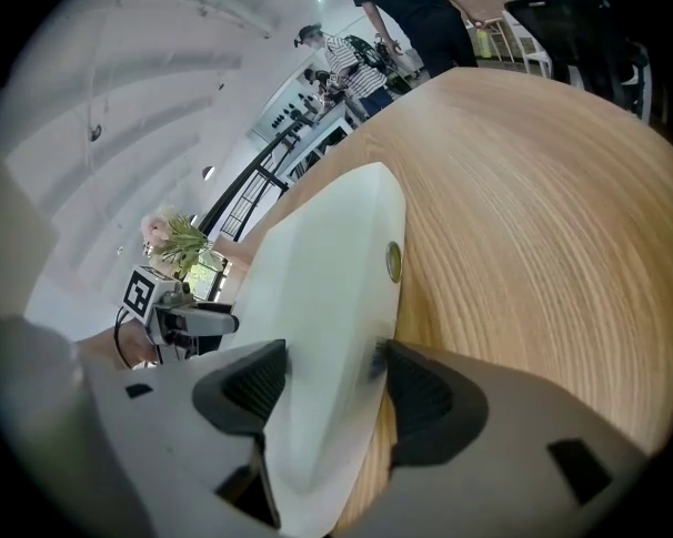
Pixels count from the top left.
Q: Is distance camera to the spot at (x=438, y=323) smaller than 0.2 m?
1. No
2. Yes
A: 2. Yes
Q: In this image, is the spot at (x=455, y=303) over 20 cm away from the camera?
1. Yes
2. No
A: 2. No
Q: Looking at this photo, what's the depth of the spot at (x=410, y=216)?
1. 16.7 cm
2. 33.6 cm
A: 1. 16.7 cm
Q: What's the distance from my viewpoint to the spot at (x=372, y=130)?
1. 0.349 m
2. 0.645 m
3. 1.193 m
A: 1. 0.349 m
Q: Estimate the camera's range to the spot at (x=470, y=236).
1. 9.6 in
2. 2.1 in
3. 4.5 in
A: 3. 4.5 in
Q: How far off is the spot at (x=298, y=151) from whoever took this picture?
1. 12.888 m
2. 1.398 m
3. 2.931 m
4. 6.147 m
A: 2. 1.398 m
